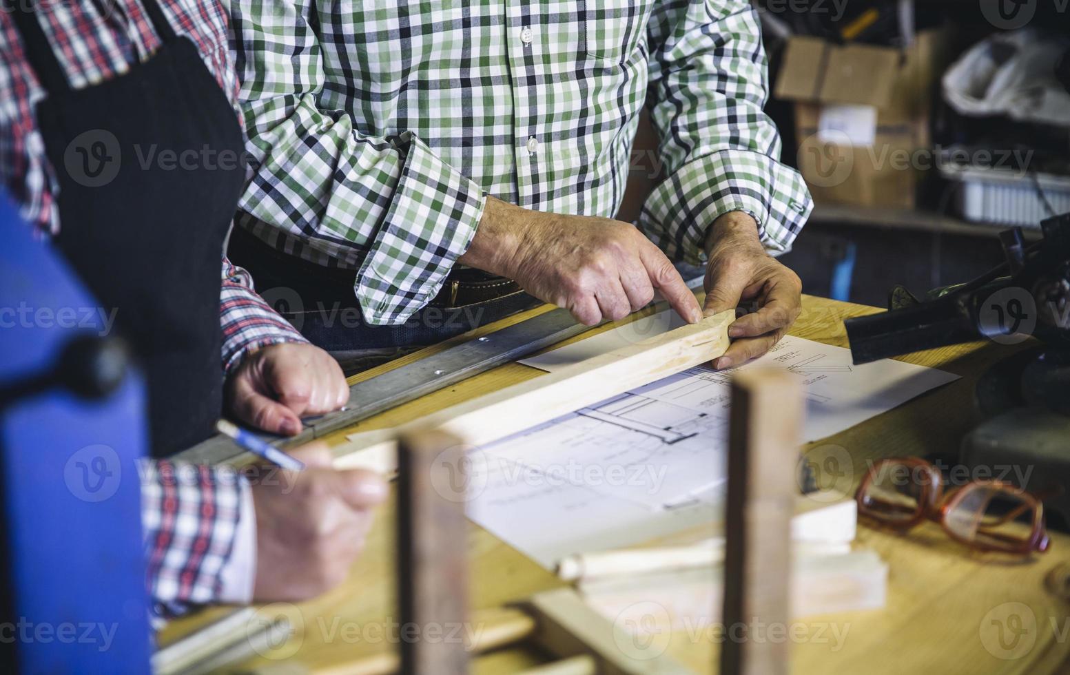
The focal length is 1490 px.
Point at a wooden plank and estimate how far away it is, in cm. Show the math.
Pixel: (557, 392)
Opposite edges: (335, 465), (727, 334)
Size in the image = √((727 − 335)² + (465 − 334)²) = 413 px
Actual size ≈ 31.2 cm
Depth = focal length × actual size ÷ size in the image = 1490 × 31.2 ÷ 413 = 112.6 cm
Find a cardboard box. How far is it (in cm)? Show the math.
Pixel: (862, 116)
Opposite edges: (858, 45), (867, 205)
Size in the image = √((867 − 858)² + (205 − 45)²) = 160 px
Actual size ≈ 29.1 cm
Depth = focal length × actual size ÷ size in the image = 1490 × 29.1 ÷ 160 = 271.0 cm
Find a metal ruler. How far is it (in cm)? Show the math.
Pixel: (416, 380)
Opposite edges: (176, 457), (574, 319)
Size in the image = √((574 − 176)² + (457 − 319)²) = 421 px
Actual size ≈ 34.1 cm
Depth = focal length × actual size ÷ size in the image = 1490 × 34.1 ÷ 421 = 120.7 cm
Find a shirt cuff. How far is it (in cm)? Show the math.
Pixel: (418, 237)
Opposite edges: (382, 324), (446, 166)
Size in the image = √((446 − 382)² + (324 − 166)²) = 170 px
Actual size ≈ 15.0 cm
Depth = focal length × actual size ÷ size in the image = 1490 × 15.0 ÷ 170 = 131.5 cm
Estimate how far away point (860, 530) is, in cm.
99.2
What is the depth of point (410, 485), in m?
0.731
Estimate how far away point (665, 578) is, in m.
0.907
